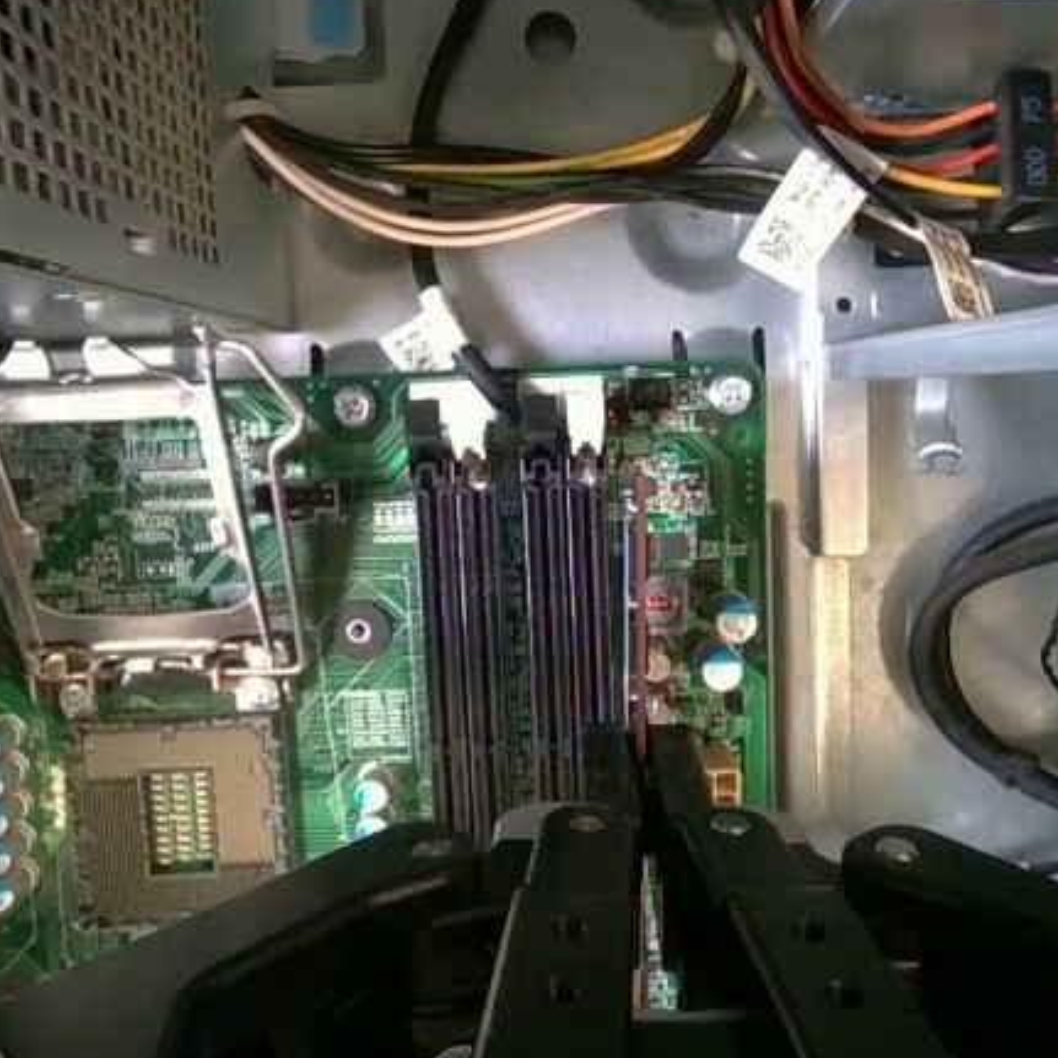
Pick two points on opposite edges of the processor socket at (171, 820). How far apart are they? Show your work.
Real size ≈ 4.0 cm
Opposite edges: (80, 826), (281, 813)
Apparent size = √((281 − 80)² + (826 − 813)²) = 201 px
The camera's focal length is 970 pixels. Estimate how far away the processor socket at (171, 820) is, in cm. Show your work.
Distance = focal length × real size ÷ apparent size = 970 × 4.0 ÷ 201 = 19.3 cm
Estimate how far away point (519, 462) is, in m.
0.178
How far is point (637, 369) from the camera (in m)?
0.185
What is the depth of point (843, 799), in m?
0.209
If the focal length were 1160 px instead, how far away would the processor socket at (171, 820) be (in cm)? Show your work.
Distance = focal length × real size ÷ apparent size = 1160 × 4.0 ÷ 201 = 23.1 cm
